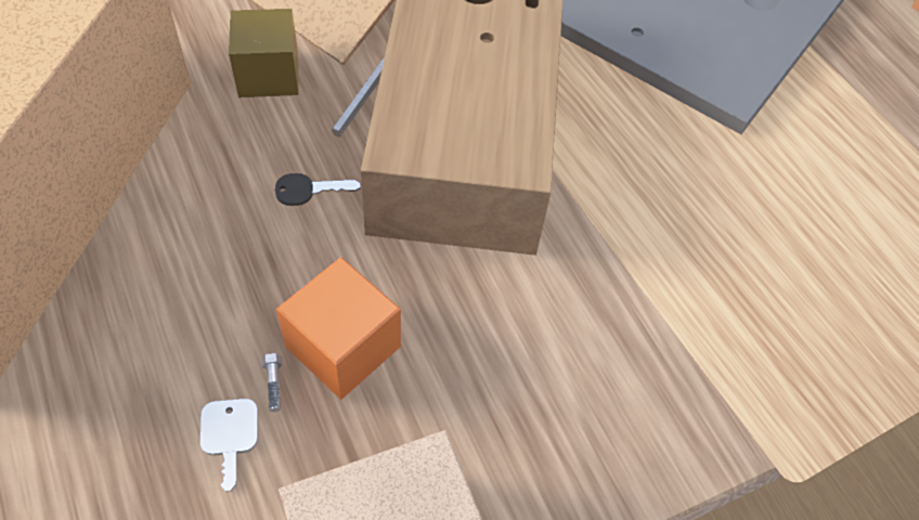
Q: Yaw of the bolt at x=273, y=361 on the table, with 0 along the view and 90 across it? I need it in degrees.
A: Roughly 14 deg.
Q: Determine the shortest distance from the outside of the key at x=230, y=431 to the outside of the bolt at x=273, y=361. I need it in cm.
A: Roughly 0.6 centimetres.
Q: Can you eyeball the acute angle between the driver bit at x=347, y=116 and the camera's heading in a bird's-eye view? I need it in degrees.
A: Roughly 20 deg.
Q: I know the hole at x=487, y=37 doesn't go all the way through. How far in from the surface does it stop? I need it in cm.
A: Roughly 0.5 centimetres.
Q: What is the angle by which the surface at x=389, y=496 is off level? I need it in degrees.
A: Roughly 0 deg.
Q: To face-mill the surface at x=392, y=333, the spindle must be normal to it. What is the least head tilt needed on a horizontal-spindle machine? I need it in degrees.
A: Roughly 0 deg.
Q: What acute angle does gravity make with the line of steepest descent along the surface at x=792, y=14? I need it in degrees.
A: Roughly 90 deg.
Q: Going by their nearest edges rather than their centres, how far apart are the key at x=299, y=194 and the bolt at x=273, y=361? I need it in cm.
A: Roughly 10.1 centimetres.
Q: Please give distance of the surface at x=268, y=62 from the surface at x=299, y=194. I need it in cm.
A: Roughly 8.8 centimetres.
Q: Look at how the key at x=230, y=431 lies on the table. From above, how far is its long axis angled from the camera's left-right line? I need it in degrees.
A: Roughly 83 deg.
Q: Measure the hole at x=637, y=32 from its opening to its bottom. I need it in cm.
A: Roughly 0.3 centimetres.
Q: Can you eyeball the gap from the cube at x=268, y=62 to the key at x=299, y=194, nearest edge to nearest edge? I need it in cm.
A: Roughly 6.6 centimetres.
